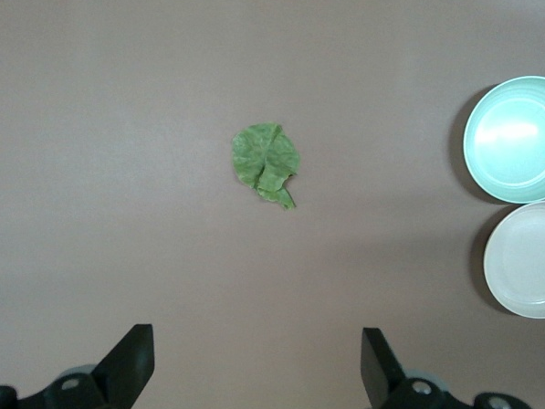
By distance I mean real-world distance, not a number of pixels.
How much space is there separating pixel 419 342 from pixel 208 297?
1.237ft

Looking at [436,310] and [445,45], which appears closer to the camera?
[445,45]

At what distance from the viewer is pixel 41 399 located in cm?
10.4

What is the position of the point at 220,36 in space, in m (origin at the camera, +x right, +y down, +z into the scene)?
(-0.084, -0.271, 0.574)

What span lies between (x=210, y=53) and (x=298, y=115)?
0.572ft

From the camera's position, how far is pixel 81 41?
0.582 m

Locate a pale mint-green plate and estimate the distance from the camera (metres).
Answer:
(519,139), 0.565 metres

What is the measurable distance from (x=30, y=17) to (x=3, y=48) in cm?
6.8

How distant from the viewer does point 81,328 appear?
0.625m

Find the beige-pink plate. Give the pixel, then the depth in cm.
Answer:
[533,258], 57.4 cm

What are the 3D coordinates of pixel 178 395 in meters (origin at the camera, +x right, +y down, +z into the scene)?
(-0.169, 0.344, 0.630)

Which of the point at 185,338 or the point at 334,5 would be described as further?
the point at 185,338

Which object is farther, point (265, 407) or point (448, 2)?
point (265, 407)

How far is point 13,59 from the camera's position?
588 mm

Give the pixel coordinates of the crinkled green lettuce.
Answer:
(266,162)

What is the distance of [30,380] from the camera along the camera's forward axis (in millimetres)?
636

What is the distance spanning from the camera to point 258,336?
0.615 metres

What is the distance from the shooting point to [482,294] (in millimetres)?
595

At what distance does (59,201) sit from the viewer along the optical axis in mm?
606

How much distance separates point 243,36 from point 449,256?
19.71 inches
